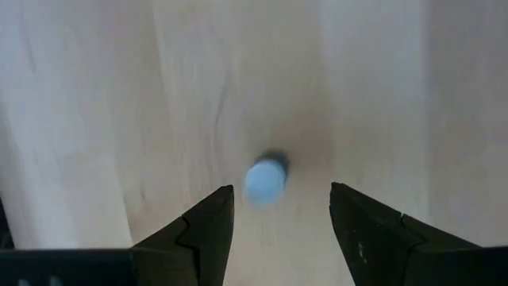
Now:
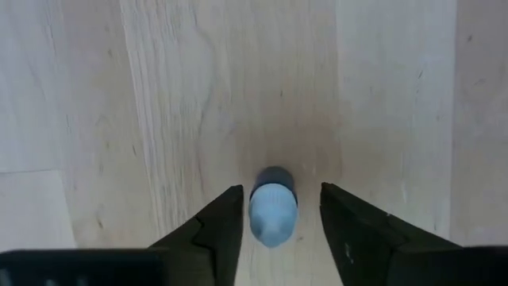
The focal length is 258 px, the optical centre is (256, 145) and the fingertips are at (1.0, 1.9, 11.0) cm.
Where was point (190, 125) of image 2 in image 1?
[209, 117]
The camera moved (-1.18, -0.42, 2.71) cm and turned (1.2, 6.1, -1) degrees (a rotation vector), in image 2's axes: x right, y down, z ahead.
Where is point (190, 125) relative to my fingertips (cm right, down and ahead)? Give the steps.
Same point in image 1: (209, 117)
Lens distortion: small
Corrected for the turn = (209, 117) rotated by (-1.2, -6.1, 1) degrees = (181, 121)
Disparity in x = 181 - 190 = -9 px, too small to triangulate
Estimated depth: about 11.1 cm
Right of the camera = (x - centre x) * depth / focal length = (190 - 256) * 11.1 / 258 = -2.8 cm
Down from the camera = (y - centre y) * depth / focal length = (125 - 145) * 11.1 / 258 = -0.9 cm
From the fingertips = (right, down, depth) - fingertips = (-2.8, -0.9, 11.1) - (1.0, 1.9, 11.0) = (-3.8, -2.8, 0.1) cm
Between the fingers? no
